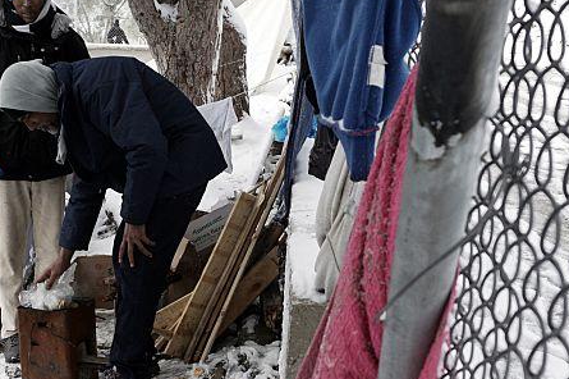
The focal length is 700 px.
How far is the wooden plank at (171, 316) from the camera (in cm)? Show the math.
Edges: (190, 291), (167, 335)
Real size ≈ 30.3 cm
Size in the image = √((190 − 167)² + (335 − 291)²) = 50 px
Depth = focal length × real size ÷ size in the image = 700 × 30.3 ÷ 50 = 424.2 cm
